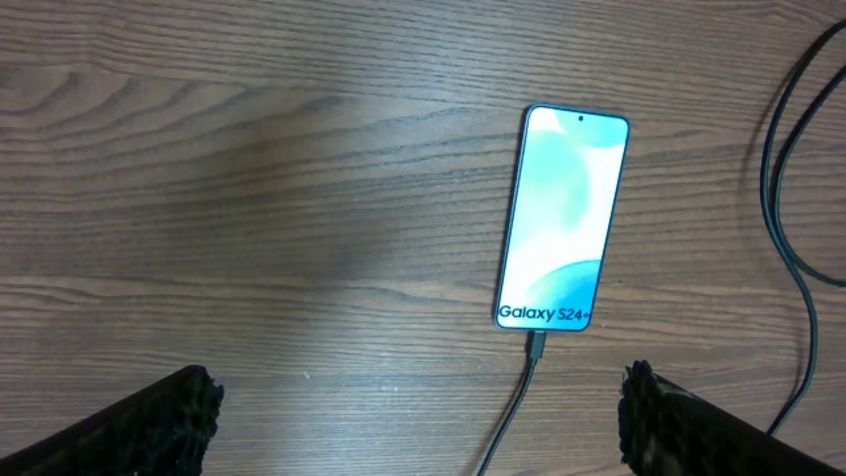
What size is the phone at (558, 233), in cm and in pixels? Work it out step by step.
True size ~ 15.6 cm
Edge pixels: (544, 329), (578, 111)
Apparent size = sqrt((578 - 544)**2 + (329 - 111)**2) = 221 px
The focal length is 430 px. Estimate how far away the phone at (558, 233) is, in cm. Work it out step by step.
Depth = focal length * true size / apparent size = 430 * 15.6 / 221 = 30.4 cm
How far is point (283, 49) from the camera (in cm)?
25.6
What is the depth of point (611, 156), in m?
0.294
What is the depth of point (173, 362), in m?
0.288
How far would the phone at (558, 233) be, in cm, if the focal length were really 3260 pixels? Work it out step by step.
Depth = focal length * true size / apparent size = 3260 * 15.6 / 221 = 230.1 cm
